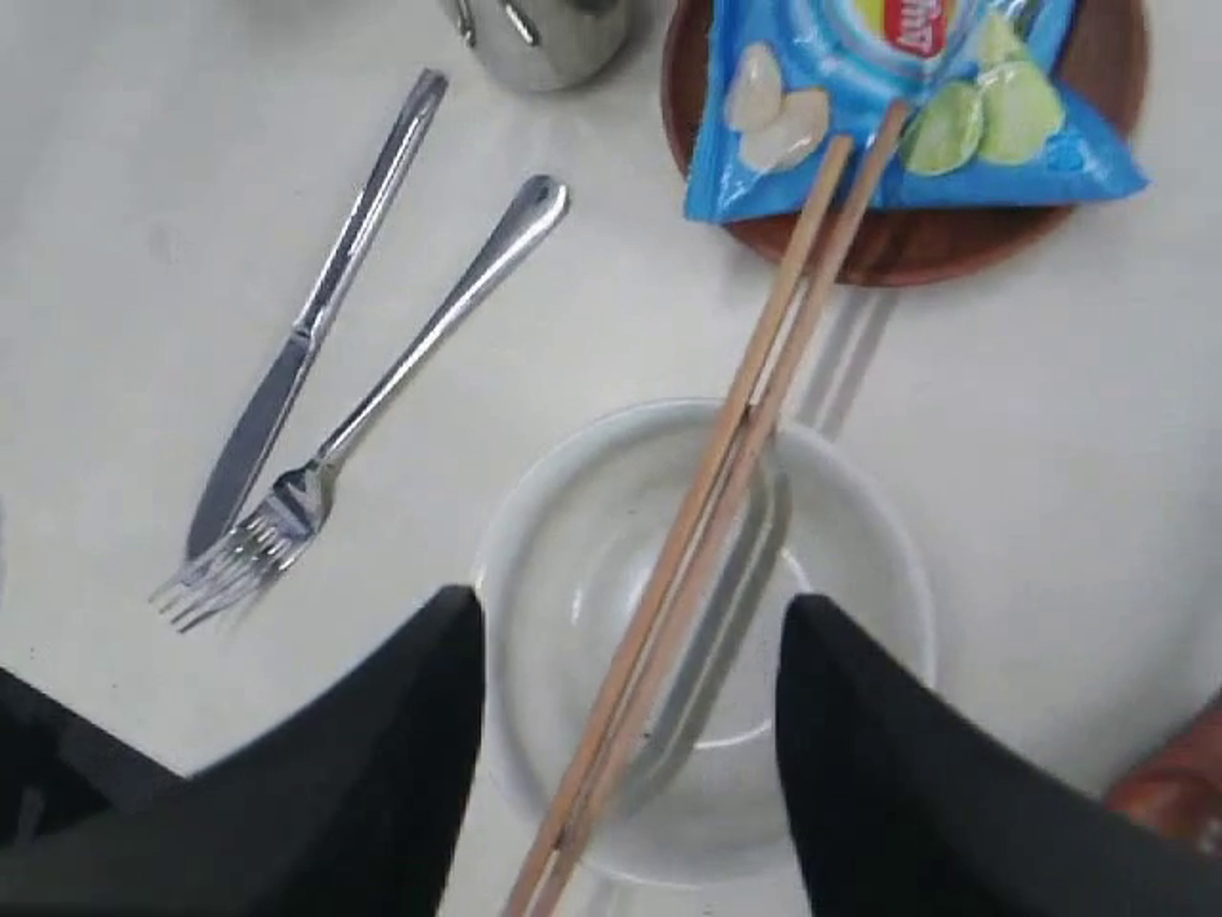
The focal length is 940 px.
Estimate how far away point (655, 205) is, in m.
0.336
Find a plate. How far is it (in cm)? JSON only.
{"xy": [913, 247], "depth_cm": 29.9}
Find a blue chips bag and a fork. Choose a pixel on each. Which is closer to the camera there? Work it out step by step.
Blue chips bag: at (804, 71), depth ≈ 27.7 cm
Fork: at (252, 554), depth ≈ 34.9 cm
Comparison: 27.7 < 34.9
Closer to the camera: blue chips bag
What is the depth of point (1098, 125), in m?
0.256
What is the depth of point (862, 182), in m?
0.257
